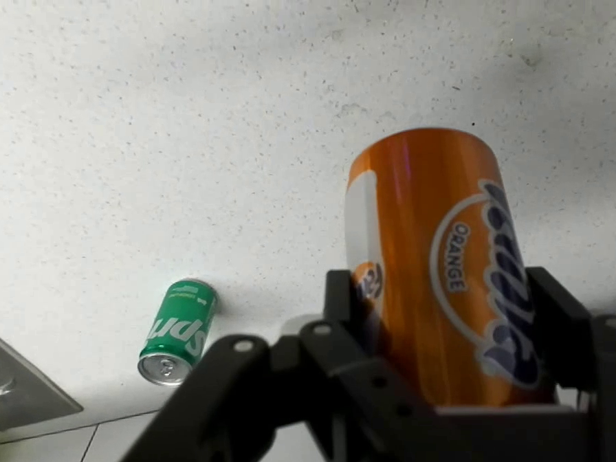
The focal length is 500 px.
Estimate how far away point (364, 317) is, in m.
0.141
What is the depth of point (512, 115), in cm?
41.3
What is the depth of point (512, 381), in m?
0.120
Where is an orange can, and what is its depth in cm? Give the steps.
Pixel: (429, 227)
Edge pixels: (361, 295), (520, 254)
Apparent span = √((520 - 361)² + (295 - 254)²) = 164 px
True span ≈ 4.8 cm
Distance = focal length × true span / apparent span = 500 × 4.8 / 164 = 14.6 cm
